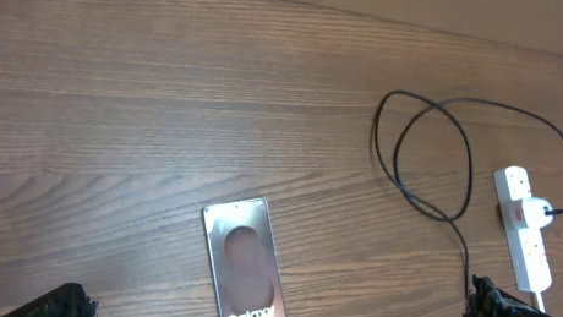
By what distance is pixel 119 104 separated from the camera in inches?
17.52

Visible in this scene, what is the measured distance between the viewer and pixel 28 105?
40.6 cm

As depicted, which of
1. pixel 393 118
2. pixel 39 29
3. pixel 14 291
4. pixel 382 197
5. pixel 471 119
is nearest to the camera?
pixel 14 291

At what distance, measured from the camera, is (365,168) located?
22.58 inches

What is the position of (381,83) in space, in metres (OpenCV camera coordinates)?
(0.156, -0.117, 0.624)

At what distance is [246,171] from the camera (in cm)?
49.3

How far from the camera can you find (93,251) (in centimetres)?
40.2

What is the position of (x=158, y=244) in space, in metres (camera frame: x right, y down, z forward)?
(-0.133, 0.093, 0.430)

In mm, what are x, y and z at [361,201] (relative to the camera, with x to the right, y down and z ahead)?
(112, 60, 557)

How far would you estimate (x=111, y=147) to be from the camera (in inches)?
17.00

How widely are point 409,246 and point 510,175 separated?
246mm

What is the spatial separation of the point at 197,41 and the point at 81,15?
133 mm

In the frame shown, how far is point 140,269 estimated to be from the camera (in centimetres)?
41.6

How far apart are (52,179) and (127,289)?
0.14 m

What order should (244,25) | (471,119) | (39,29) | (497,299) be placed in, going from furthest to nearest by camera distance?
(471,119)
(244,25)
(39,29)
(497,299)

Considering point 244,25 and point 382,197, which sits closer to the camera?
point 244,25

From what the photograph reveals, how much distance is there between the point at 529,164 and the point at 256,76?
1.827 feet

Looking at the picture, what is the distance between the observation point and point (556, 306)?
688mm

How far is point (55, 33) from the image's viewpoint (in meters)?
0.43

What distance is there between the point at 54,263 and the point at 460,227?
56.2 centimetres

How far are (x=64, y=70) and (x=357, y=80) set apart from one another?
392 millimetres

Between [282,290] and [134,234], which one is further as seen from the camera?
[282,290]

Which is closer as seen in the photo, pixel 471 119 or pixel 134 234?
pixel 134 234
